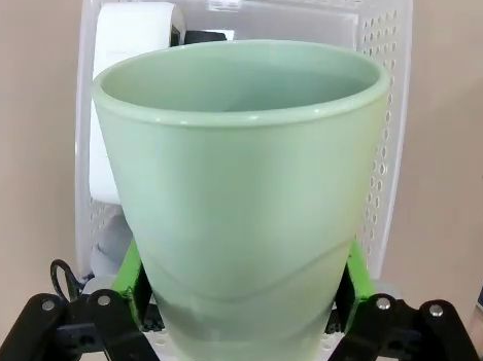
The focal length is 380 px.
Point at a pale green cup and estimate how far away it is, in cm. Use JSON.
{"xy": [240, 143], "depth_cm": 6.5}
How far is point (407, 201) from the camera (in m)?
0.281
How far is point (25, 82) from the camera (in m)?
0.317
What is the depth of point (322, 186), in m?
0.073
